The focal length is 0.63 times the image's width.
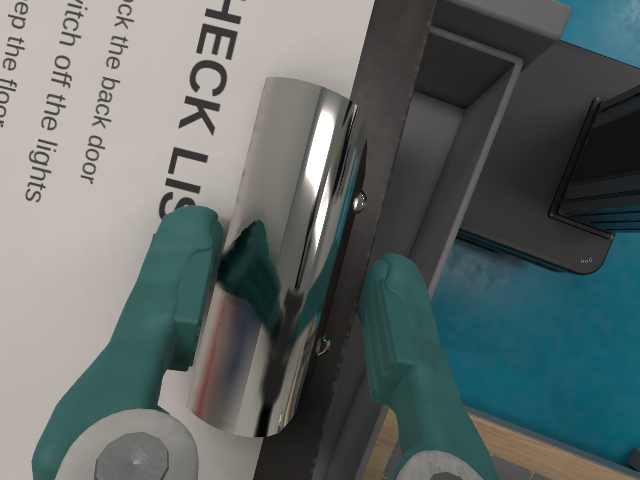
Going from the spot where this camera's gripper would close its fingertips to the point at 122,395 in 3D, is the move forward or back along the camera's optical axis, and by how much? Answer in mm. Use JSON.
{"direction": "back", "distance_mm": 56}

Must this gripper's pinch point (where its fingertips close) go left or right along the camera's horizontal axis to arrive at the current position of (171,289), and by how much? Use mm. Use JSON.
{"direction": "left", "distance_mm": 24}

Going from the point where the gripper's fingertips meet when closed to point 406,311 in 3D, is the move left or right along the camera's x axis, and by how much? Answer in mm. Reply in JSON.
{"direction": "right", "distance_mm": 30}

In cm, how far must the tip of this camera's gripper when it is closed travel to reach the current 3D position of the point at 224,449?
6.0

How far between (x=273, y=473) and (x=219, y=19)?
0.136m

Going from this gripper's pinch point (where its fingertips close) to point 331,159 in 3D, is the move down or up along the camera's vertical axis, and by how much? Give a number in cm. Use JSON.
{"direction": "up", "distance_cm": 2.8}

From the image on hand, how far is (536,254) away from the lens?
78.7 cm

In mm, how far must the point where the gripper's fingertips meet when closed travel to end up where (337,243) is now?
17

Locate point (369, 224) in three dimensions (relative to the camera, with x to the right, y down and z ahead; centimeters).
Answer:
(1.5, -0.5, 12.2)

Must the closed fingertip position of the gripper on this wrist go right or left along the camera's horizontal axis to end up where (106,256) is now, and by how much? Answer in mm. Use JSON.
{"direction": "left", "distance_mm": 56}

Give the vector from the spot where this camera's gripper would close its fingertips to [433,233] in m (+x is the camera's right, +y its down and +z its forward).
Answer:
(0.082, -0.011, 0.147)

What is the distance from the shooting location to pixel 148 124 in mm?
122

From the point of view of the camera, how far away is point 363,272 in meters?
0.123

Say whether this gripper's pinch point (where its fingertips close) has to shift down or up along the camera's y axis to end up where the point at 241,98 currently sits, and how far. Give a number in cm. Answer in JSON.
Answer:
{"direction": "up", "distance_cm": 4.8}

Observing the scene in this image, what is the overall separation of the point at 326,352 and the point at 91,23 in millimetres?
119

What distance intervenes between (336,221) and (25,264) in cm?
9.5

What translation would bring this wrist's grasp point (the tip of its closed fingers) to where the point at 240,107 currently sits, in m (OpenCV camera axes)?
(-0.015, -0.046, -0.002)

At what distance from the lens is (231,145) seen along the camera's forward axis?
0.121 meters

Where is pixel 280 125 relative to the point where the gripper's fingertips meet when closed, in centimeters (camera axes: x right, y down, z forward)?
(-0.3, -3.8, -1.0)

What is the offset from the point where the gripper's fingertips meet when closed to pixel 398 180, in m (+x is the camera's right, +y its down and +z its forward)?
(0.068, -0.053, 0.193)
